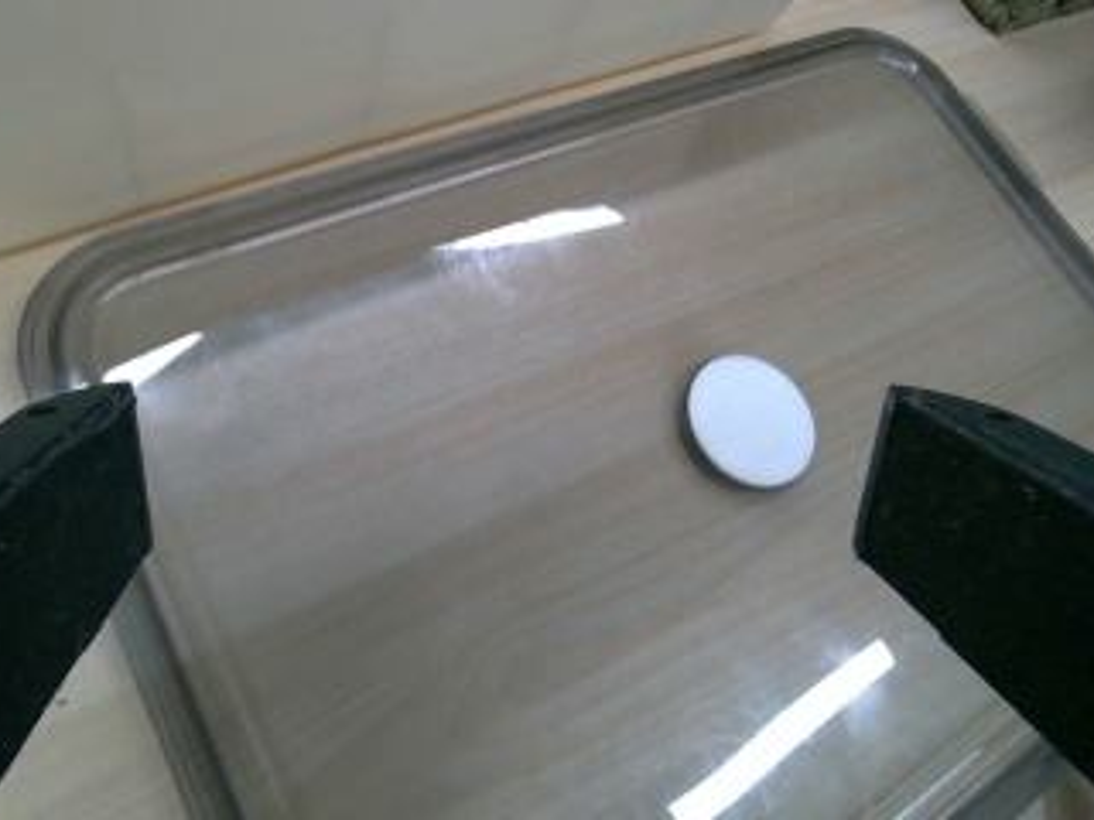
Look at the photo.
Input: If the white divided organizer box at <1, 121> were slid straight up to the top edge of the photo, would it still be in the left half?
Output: yes
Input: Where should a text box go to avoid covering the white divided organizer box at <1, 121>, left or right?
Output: right
